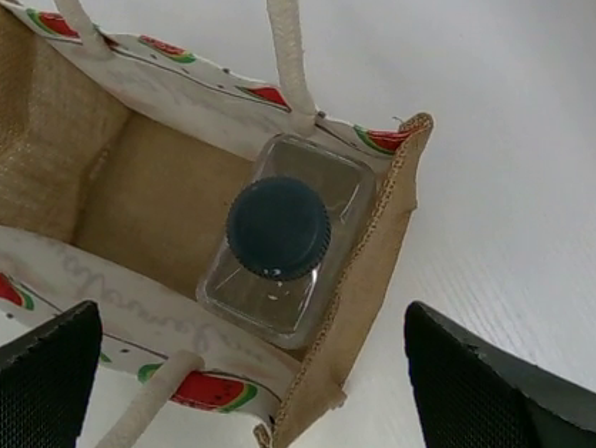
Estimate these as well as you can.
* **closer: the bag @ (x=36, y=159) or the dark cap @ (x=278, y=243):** the dark cap
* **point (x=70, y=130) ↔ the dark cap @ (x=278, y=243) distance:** 188 millimetres
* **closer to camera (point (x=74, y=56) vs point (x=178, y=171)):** point (x=74, y=56)
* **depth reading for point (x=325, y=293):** 210 millimetres
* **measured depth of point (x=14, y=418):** 93 millimetres
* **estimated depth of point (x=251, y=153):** 356 millimetres
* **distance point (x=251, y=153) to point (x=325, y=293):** 167 millimetres
